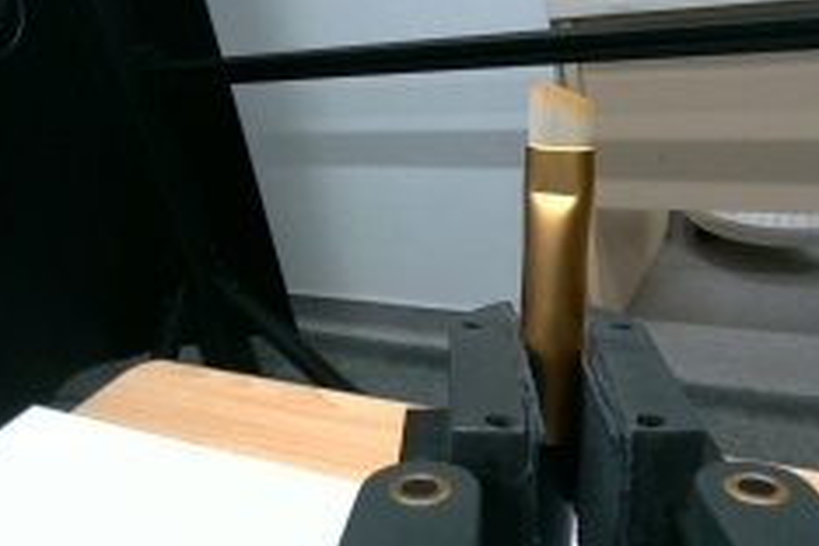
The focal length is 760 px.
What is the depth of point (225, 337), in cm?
162.9
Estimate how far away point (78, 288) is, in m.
1.456
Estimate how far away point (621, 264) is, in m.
1.657
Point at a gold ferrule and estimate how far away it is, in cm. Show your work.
Location: (561, 166)
Edges: (551, 442), (560, 149)
Size in the image = √((560 − 551)² + (442 − 149)²) = 293 px
Physical size ≈ 3.8 cm
Distance = focal length × physical size ÷ size in the image = 760 × 3.8 ÷ 293 = 9.9 cm
